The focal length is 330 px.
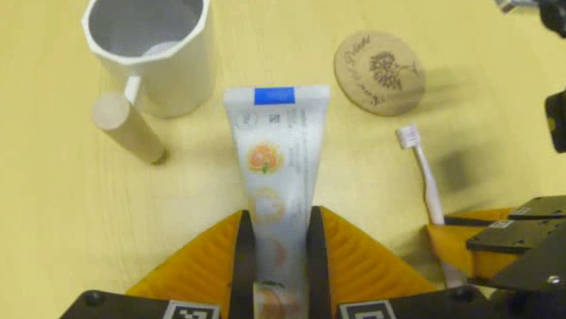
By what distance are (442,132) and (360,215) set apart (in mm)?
121

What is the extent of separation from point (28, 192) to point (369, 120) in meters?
0.317

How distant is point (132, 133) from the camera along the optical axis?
6.61 inches

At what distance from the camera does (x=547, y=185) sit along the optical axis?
287 mm

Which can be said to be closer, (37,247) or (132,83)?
(132,83)

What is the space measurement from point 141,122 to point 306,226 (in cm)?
11.1

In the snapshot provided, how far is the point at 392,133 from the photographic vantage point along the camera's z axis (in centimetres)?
27.9

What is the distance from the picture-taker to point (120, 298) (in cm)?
7.8

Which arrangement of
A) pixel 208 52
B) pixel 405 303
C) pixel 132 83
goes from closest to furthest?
pixel 405 303
pixel 132 83
pixel 208 52

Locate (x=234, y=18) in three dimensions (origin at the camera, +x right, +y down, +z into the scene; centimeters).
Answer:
(-4.8, -15.3, 28.5)

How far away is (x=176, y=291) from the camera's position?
0.306ft

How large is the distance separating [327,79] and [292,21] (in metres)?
0.078

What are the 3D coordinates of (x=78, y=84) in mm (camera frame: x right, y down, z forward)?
(-191, -68, 253)

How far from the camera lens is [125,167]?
0.803ft

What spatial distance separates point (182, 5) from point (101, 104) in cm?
11.2

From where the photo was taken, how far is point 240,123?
13.3 centimetres

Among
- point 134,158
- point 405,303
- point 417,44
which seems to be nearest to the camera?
point 405,303

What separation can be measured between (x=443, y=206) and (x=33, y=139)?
1.240ft

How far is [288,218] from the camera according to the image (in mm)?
139

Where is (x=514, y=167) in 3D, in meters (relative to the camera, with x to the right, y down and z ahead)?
(0.245, 0.026, 0.286)

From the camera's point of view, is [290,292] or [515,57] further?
[515,57]

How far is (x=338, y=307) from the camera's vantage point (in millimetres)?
83

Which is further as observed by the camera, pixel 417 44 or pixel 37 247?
pixel 417 44
